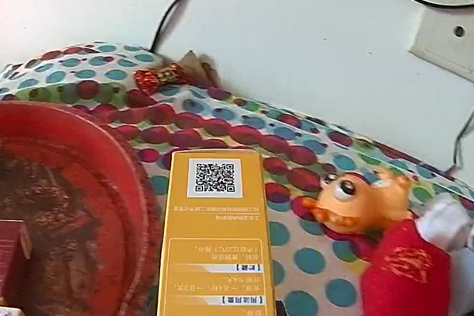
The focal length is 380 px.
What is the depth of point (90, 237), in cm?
26.3
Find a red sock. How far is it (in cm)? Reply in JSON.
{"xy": [405, 280], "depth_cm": 20.6}
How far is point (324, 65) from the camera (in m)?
0.372
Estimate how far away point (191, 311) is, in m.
0.096
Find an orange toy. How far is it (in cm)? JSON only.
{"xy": [350, 204], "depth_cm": 26.4}
